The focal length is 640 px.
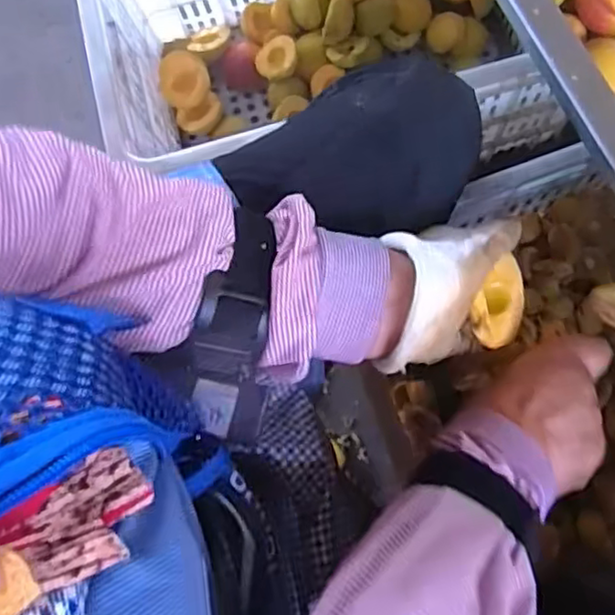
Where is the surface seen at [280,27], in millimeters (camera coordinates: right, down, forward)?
(-37, -394, 853)

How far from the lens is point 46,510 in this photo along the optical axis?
18.3cm

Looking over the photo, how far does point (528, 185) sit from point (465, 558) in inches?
14.25

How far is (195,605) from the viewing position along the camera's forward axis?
23.2 centimetres

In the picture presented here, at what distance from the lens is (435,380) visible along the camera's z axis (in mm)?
591

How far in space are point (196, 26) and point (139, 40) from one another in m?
0.109

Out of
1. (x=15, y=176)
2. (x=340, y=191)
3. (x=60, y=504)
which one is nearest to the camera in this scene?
(x=60, y=504)

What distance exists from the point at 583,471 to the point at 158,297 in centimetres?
25.6

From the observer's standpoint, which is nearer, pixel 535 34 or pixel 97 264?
pixel 97 264

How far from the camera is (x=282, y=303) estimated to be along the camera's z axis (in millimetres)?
307

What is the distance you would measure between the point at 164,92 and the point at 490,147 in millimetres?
436

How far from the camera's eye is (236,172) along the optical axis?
0.369 metres

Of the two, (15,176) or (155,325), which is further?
(155,325)

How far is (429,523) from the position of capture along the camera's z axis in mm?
306

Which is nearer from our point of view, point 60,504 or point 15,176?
point 60,504

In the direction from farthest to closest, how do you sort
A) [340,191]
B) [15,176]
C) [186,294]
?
[340,191] → [186,294] → [15,176]

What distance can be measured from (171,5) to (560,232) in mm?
600

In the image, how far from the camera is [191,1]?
2.747ft

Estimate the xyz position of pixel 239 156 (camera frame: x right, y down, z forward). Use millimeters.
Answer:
(-39, -91, 377)

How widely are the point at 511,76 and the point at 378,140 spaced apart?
0.306m

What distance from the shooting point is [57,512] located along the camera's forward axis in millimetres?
184

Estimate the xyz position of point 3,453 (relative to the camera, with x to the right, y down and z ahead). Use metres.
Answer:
(-0.074, 0.034, 0.176)

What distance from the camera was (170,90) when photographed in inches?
32.92
